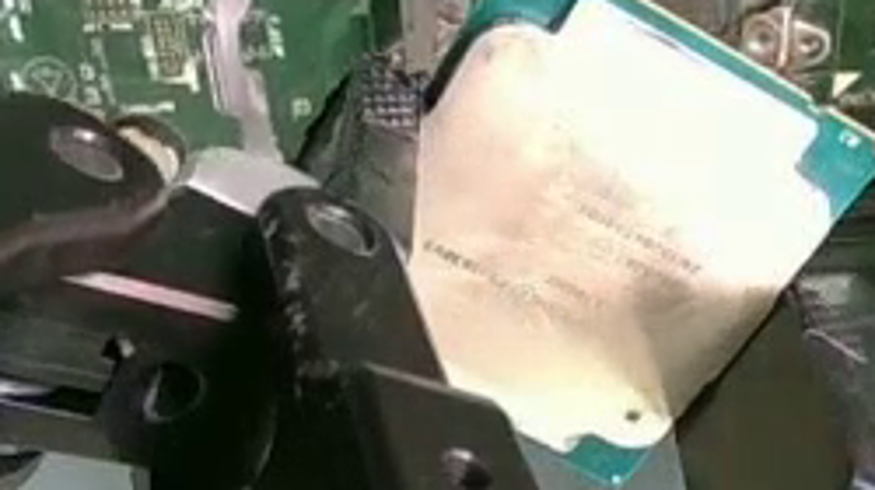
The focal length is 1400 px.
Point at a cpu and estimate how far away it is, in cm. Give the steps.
Position in the image: (617, 215)
Opposite edges: (420, 118), (761, 319)
Span in pixels = sqrt((761 - 420)**2 + (319 - 118)**2) = 396 px
True span ~ 4.2 cm
Depth = focal length * true span / span in pixels = 1400 * 4.2 / 396 = 14.8 cm
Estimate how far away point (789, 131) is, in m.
0.139
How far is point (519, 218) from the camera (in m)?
0.143
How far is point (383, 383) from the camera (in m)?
0.091
